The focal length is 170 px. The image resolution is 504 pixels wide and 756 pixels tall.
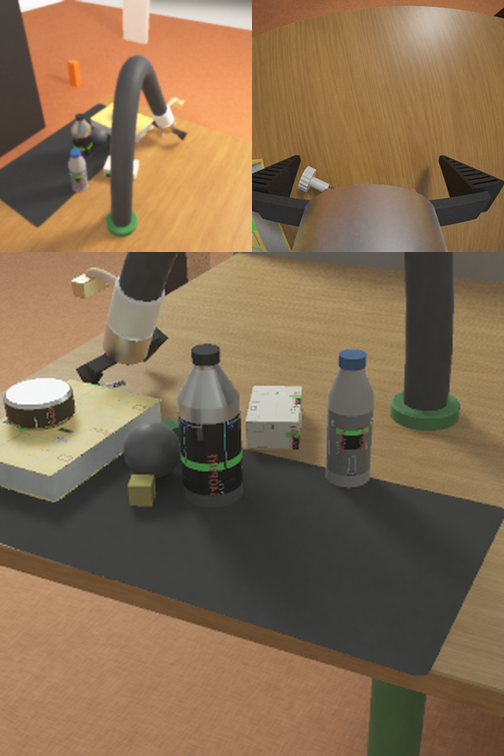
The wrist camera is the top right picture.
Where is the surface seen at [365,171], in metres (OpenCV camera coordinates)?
(-0.010, 0.036, 0.128)

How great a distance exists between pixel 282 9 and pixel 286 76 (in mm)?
1266

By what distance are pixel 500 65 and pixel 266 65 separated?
242mm

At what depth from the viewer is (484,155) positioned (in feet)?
0.47

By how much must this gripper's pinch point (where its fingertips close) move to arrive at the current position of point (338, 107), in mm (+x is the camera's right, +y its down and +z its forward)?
(-25, -39, 5)

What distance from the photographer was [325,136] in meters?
0.12

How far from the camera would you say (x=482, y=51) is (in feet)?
0.48

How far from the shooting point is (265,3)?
851 millimetres

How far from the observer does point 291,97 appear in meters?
0.12

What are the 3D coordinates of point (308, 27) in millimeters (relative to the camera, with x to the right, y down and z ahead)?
(-62, -89, 124)

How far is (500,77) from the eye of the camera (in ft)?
0.49

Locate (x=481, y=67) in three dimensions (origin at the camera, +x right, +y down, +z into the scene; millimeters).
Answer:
(109, -60, 145)

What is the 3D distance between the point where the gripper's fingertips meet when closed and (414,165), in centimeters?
3.8

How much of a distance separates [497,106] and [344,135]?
0.16 m

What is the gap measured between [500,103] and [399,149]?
0.405 ft

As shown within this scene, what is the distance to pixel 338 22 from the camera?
0.419 ft

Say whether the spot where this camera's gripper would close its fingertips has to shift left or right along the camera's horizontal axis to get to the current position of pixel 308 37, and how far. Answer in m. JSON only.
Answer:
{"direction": "left", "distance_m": 0.054}

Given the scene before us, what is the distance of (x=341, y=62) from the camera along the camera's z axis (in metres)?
0.13

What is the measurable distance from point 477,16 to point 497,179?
0.18 meters

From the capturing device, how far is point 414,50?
5.34 inches

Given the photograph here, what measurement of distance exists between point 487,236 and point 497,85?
179mm
